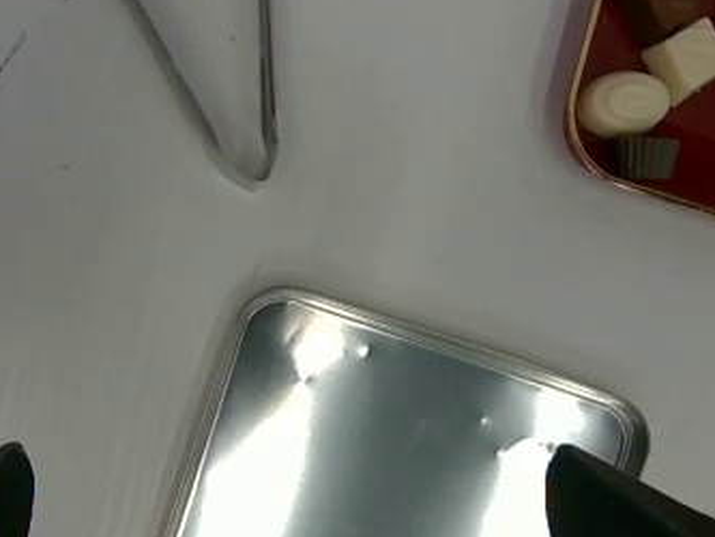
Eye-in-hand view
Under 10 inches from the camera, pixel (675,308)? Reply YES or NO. NO
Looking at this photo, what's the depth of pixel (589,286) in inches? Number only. 14.6
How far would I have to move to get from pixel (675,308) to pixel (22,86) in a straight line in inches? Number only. 11.4
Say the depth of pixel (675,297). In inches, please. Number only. 14.9
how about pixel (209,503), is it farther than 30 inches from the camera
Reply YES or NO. NO
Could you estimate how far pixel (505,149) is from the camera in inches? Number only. 14.5
